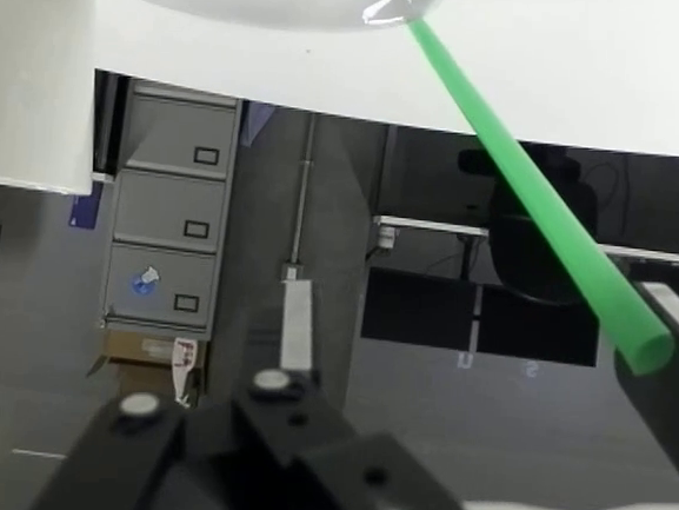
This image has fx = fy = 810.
What distance is the spot at pixel x=170, y=147 from the camera at? Round it. Tell me briefly.
Answer: Approximately 3.2 metres.
How far does the spot at pixel x=617, y=97 lie from the point of view of this shot? Round it. Answer in a sentence.
Answer: I'd estimate 0.5 metres.
Which one's further back, the spot at pixel x=587, y=331 or the spot at pixel x=524, y=271? Tell me briefly.
Answer: Probably the spot at pixel x=587, y=331.
